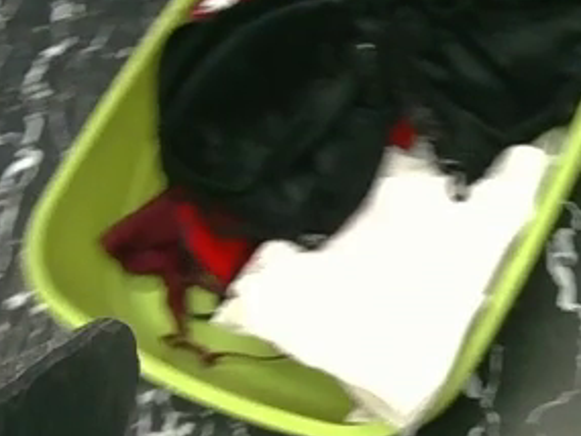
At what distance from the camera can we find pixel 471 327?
0.402m

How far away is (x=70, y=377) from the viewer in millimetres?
128

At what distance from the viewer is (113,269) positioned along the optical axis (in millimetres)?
570

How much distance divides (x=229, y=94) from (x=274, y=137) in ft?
0.115

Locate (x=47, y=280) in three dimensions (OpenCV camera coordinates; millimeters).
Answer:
(-131, 35, 515)

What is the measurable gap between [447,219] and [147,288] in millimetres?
209

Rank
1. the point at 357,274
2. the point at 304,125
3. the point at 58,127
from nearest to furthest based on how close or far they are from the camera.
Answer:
the point at 357,274 < the point at 304,125 < the point at 58,127

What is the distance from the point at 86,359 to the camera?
5.24 inches

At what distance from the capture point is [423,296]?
0.413 metres

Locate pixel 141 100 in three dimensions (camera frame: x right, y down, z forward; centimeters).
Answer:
(-8.9, -7.3, 57.4)

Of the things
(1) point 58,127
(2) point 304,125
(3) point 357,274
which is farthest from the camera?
(1) point 58,127

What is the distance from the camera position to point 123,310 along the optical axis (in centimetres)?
55.7

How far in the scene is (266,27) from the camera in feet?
1.592

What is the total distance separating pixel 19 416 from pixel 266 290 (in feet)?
1.115

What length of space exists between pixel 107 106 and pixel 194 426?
7.80 inches

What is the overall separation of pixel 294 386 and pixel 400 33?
0.205 m

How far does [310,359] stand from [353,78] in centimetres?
17.0

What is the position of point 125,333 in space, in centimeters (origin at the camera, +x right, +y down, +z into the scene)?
(-2.6, 1.9, 15.2)

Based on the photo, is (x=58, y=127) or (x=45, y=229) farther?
(x=58, y=127)

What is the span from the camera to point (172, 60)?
0.483 m

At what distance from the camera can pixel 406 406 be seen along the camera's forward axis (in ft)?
1.230
